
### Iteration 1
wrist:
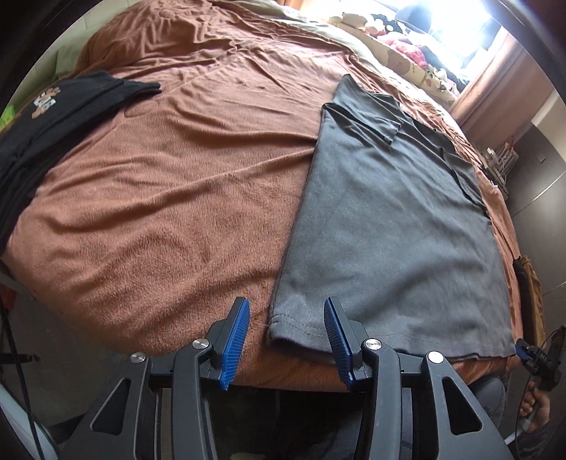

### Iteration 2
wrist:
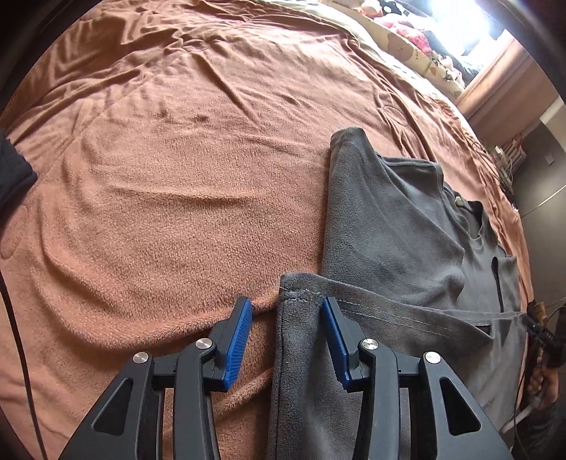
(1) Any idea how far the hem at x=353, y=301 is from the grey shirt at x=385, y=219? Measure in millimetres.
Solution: 89
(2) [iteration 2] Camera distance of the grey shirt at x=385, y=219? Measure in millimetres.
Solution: 175
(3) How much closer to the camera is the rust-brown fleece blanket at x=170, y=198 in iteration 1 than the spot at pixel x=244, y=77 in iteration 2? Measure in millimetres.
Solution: 66
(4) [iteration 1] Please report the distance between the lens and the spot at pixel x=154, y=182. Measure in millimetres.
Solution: 174
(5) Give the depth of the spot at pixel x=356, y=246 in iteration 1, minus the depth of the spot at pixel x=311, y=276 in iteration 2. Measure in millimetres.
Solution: 68
